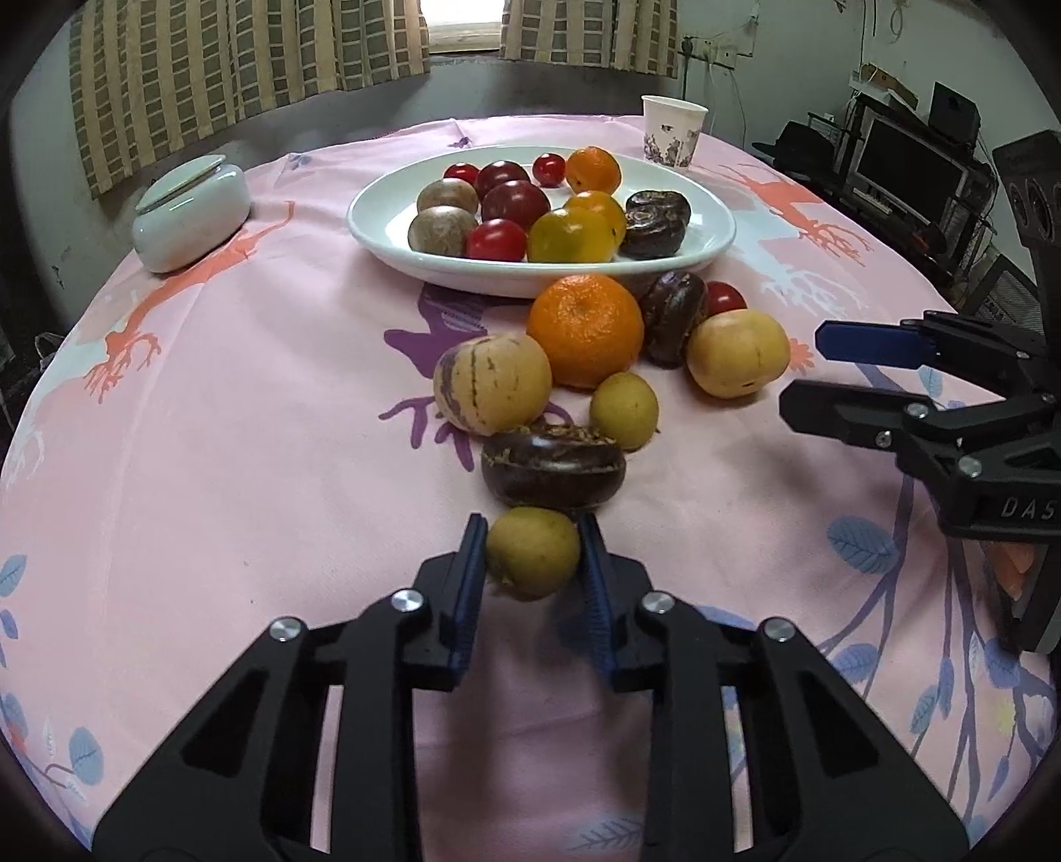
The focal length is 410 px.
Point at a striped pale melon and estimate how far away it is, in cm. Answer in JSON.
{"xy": [493, 383], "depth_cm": 12.5}
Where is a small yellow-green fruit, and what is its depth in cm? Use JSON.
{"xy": [532, 561], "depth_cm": 10.3}
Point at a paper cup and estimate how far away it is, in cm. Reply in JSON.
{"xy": [674, 131], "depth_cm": 32.3}
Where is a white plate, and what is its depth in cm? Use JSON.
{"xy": [710, 229], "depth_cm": 23.2}
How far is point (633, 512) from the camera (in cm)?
13.5
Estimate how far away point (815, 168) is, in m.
0.848
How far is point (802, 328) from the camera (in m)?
0.203
